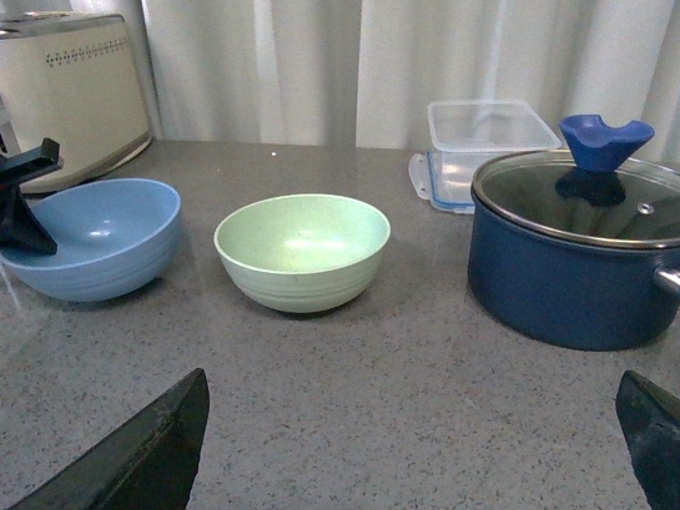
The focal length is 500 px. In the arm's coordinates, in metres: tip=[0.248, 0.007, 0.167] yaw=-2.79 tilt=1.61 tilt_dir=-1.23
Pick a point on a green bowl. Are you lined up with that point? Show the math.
Green bowl: pixel (302, 253)
Spot straight below the gripper: below the picture
Offset right in the picture ≈ -0.063 m
Offset up in the picture ≈ 0.315 m
Picture right, in the arm's axes = (cos(yaw), sin(yaw)) = (cos(-2.79), sin(-2.79)) = (-0.939, -0.344)
Picture up, in the arm's axes = (-sin(yaw), cos(yaw)) = (0.344, -0.939)
Move = offset right × picture right + offset up × picture up = -0.063 × (-0.939, -0.344) + 0.315 × (0.344, -0.939) = (0.168, -0.274) m
Target = tip + move = (0.248, 0.007) + (0.168, -0.274) = (0.416, -0.267) m
Distance to move = √(0.168² + (-0.274)²) = 0.321 m
Lined up (within 0.02 m)? 0.321 ≥ 0.02, so no
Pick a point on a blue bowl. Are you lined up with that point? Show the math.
Blue bowl: pixel (116, 228)
Spot straight below the gripper: below the picture
Offset right in the picture ≈ -0.232 m
Offset up in the picture ≈ 0.335 m
Picture right, in the arm's axes = (cos(yaw), sin(yaw)) = (cos(-2.79), sin(-2.79)) = (-0.939, -0.344)
Picture up, in the arm's axes = (-sin(yaw), cos(yaw)) = (0.344, -0.939)
Move = offset right × picture right + offset up × picture up = -0.232 × (-0.939, -0.344) + 0.335 × (0.344, -0.939) = (0.333, -0.235) m
Target = tip + move = (0.248, 0.007) + (0.333, -0.235) = (0.581, -0.228) m
Distance to move = √(0.333² + (-0.235)²) = 0.408 m
Lined up (within 0.02 m)? 0.408 ≥ 0.02, so no
